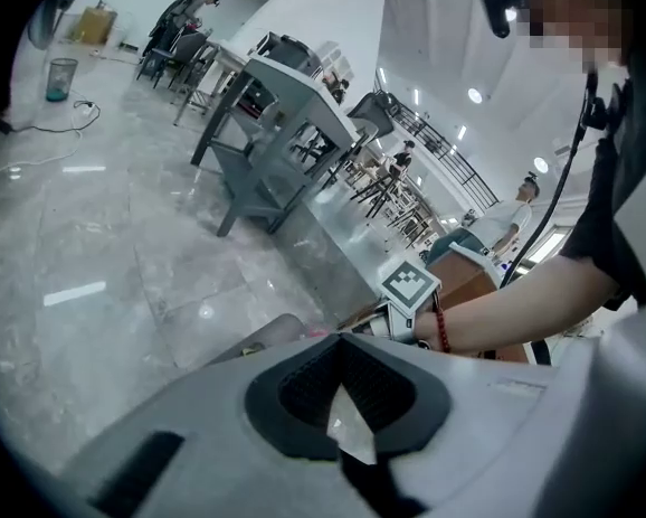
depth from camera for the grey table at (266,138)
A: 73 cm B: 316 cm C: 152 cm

A: 73 cm

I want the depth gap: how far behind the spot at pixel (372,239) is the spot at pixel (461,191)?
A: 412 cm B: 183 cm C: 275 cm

C: 275 cm

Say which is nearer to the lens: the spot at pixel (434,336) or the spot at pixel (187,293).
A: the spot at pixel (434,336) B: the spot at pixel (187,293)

A: the spot at pixel (434,336)

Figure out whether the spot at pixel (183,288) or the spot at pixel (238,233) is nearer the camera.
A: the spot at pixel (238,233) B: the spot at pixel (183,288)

B: the spot at pixel (183,288)

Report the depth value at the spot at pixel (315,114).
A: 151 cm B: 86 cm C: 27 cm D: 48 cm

D: 48 cm

